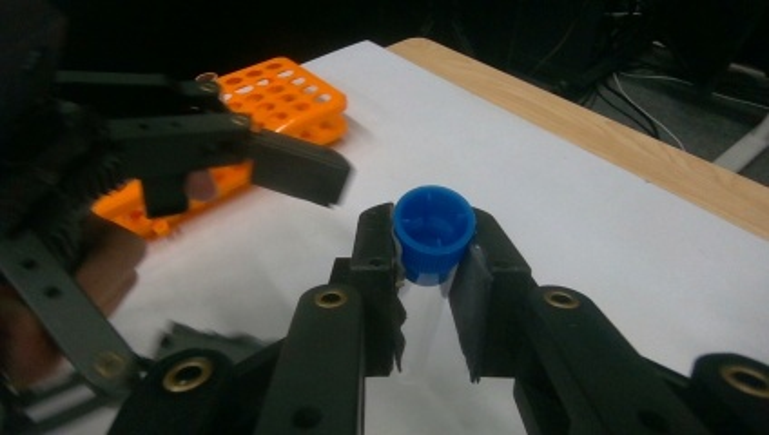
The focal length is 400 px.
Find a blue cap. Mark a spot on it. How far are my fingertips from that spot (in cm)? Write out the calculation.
Where the fingertips would meet: at (414, 239), depth ≈ 11.2 cm
Blue cap: at (434, 232), depth ≈ 9.9 cm
Forward = object depth − fingertip depth = 9.9 − 11.2 = -1.3 cm
Right of the fingertips ≈ 0.4 cm
Down from the fingertips ≈ -0.3 cm
Distance = √(forward² + right² + down²) = √((-1.3)² + 0.4² + (-0.3)²) = 1.4 cm
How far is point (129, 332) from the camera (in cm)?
25.7
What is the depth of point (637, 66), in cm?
171.0
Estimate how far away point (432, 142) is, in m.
0.384
